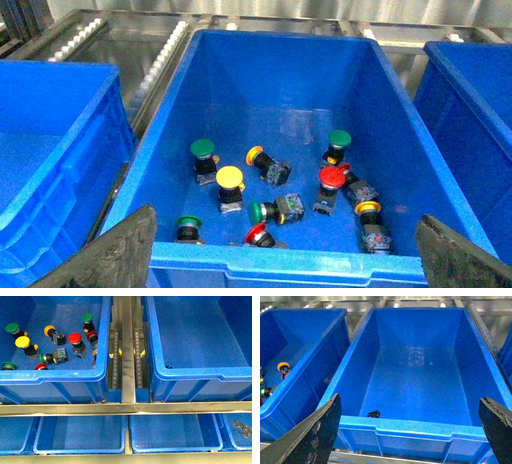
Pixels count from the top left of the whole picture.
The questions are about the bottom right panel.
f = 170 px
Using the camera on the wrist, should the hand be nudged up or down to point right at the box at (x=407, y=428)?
Down
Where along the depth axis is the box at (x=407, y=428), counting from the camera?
10.4 in
